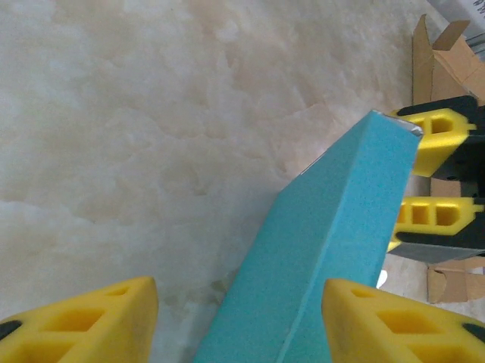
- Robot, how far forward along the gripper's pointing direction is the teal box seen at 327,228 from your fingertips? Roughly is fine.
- 4 cm
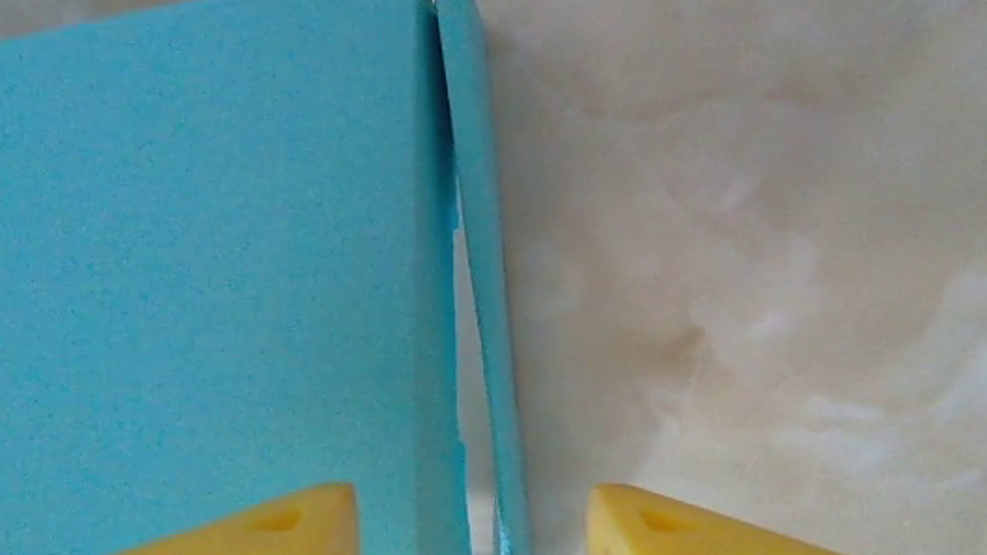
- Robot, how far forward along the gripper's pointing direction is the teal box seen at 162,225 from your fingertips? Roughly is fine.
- 5 cm
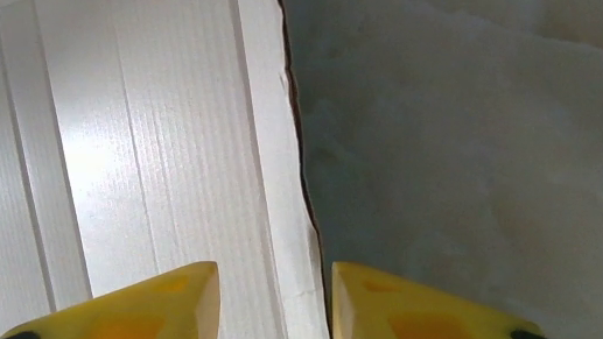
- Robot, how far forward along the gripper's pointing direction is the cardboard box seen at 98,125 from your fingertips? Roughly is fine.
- 4 cm
